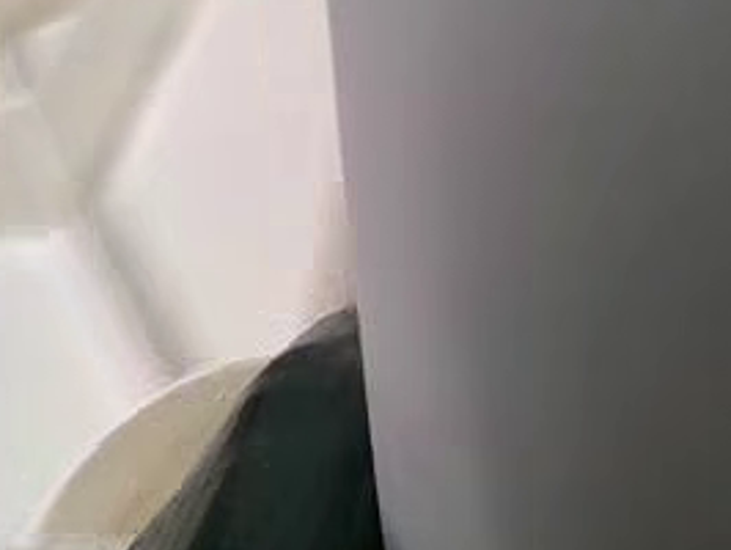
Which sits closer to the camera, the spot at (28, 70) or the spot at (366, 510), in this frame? I'd say the spot at (366, 510).
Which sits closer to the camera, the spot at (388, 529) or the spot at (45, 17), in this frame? I'd say the spot at (388, 529).
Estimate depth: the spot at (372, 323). The spot at (372, 323) sits about 5.7 cm away.
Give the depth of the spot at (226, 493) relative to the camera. That's 6.4 cm.
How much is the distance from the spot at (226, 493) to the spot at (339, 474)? Somewhere around 0.6 cm.
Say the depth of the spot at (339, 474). That's 6.4 cm.
